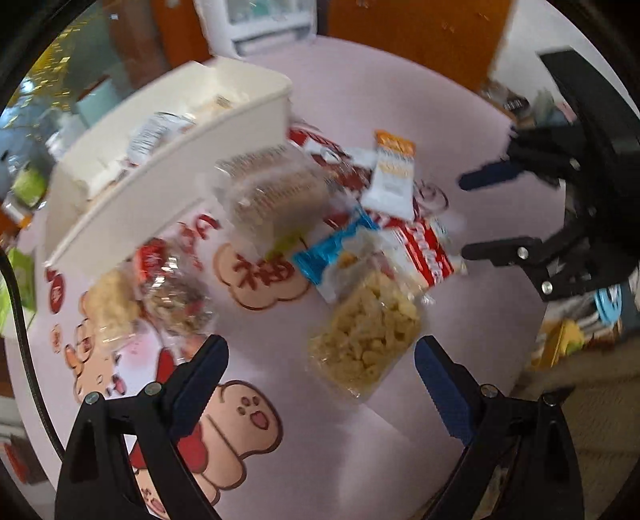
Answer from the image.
> What's the range from the camera to the spot at pixel (438, 211)? Tell me briefly.
Along the camera's viewing axis, the spot at pixel (438, 211) is 0.24 metres out.
> Does the spot at pixel (199, 115) appear closer to the camera than the spot at pixel (390, 316) in this picture? (yes/no)
No.
> How far from the camera would you say the spot at pixel (224, 263) is? Tell me briefly.
Along the camera's viewing axis, the spot at pixel (224, 263) is 0.22 metres out.
> The spot at pixel (247, 228) is how far from the camera? Tell me briefly.
Seen from the camera, the spot at pixel (247, 228) lies at a depth of 0.17 metres.
